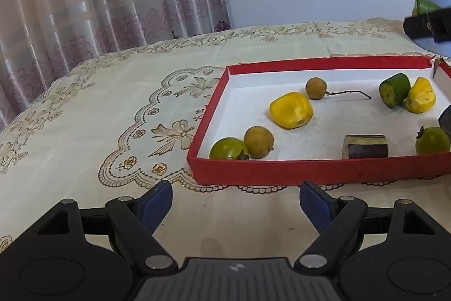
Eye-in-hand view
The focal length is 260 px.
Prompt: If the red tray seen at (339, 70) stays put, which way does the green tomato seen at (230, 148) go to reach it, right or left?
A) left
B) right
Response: B

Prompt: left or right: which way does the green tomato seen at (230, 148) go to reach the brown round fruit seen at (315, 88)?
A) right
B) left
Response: A

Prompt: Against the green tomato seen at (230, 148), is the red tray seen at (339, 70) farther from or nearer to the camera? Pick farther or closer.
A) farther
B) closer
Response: A

